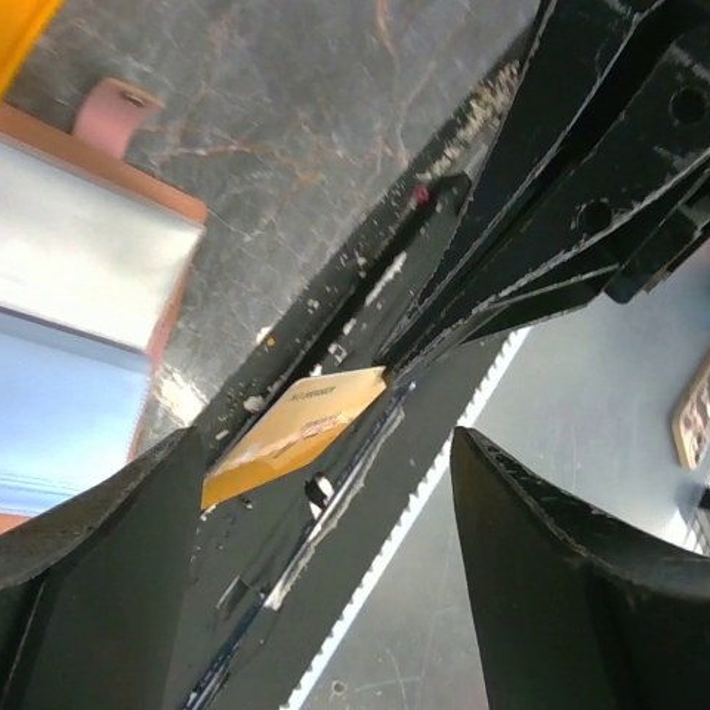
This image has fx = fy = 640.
The distance between the lens and the gold card seen at (326, 400) is 17.8 cm.
